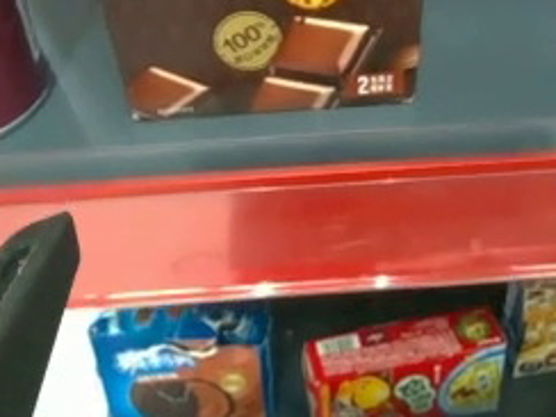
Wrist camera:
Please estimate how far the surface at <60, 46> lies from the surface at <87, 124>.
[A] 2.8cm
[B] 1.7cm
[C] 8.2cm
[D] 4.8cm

D

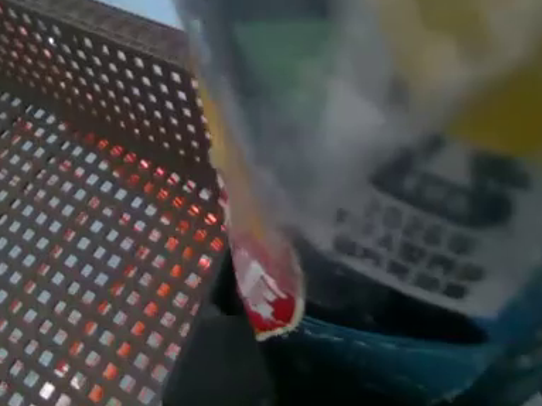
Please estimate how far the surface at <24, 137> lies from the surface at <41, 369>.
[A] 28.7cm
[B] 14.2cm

B

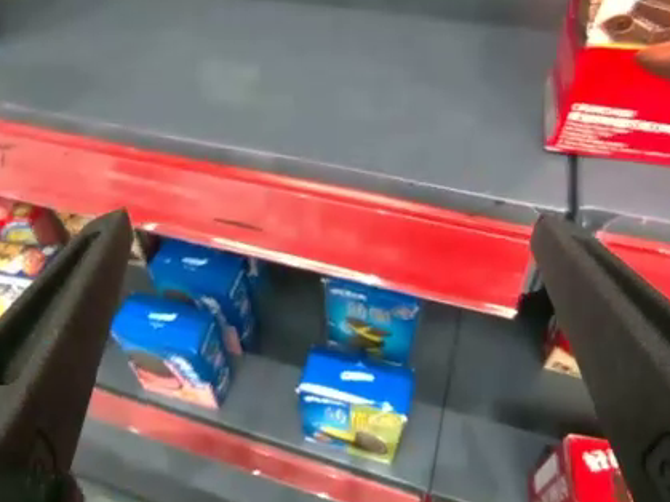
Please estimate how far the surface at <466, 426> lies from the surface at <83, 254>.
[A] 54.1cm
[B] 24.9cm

A

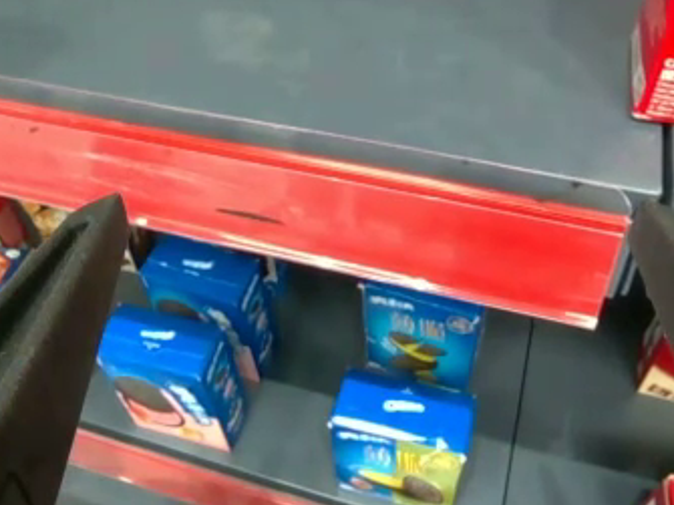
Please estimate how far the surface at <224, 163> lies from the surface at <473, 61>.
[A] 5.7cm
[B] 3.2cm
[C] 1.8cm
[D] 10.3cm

D

